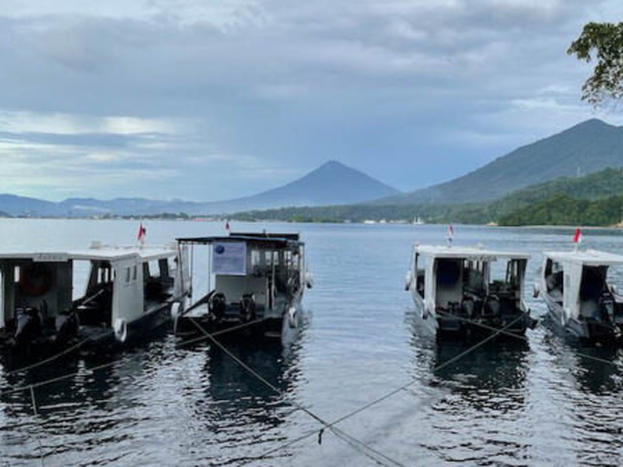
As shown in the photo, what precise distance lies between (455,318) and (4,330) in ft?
52.0

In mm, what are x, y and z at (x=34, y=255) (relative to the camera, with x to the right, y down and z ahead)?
(-9265, 725, 22027)

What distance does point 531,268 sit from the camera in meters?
63.0

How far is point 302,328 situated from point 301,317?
3.36 metres

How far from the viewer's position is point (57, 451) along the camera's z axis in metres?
13.7

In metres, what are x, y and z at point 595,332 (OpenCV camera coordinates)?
(10.57, 3.70, 23.11)

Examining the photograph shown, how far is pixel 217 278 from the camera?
89.5ft

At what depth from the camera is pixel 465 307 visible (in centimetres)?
2539

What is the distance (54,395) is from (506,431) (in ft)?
39.3

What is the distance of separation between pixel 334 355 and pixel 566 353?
870 centimetres

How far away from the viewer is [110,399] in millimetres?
17599

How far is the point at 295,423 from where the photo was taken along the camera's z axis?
615 inches

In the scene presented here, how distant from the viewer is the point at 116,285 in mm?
22729

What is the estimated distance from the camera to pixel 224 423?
15.6 m

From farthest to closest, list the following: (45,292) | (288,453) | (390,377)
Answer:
(45,292) > (390,377) > (288,453)

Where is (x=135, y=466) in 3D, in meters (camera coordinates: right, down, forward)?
(-3.51, 4.67, 13.04)

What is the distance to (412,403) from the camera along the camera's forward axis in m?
17.1

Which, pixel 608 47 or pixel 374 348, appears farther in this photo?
pixel 608 47

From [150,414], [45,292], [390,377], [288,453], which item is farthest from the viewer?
[45,292]

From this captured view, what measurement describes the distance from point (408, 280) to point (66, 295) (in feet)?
57.1

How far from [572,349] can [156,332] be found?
55.3 feet

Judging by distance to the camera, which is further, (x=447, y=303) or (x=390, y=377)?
(x=447, y=303)

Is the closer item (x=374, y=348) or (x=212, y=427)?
(x=212, y=427)
